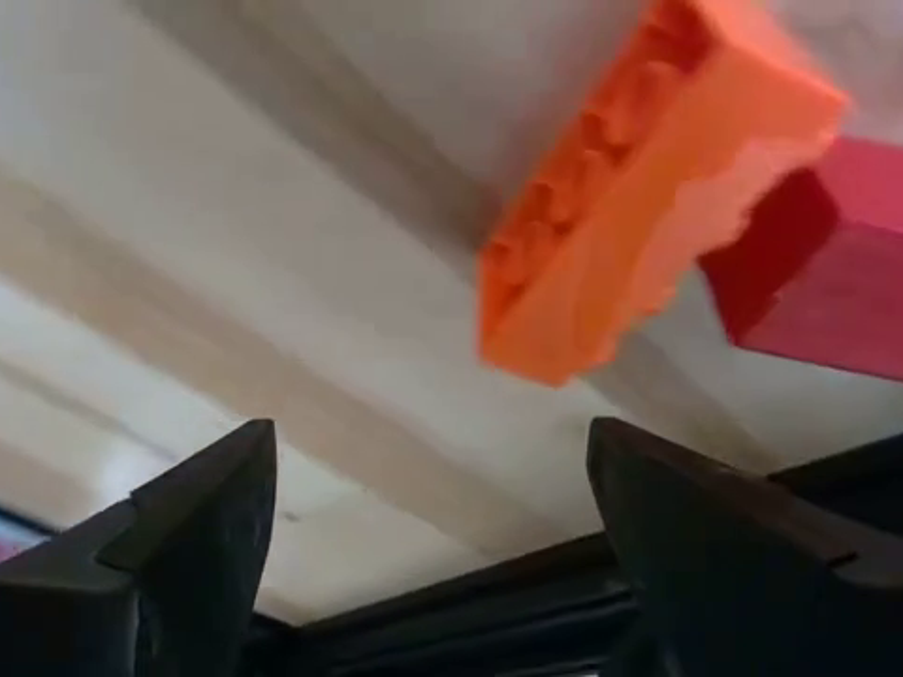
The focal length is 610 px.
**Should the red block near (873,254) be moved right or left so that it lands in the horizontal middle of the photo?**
left

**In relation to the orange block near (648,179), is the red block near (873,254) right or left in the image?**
right

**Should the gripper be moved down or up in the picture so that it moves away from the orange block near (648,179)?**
down

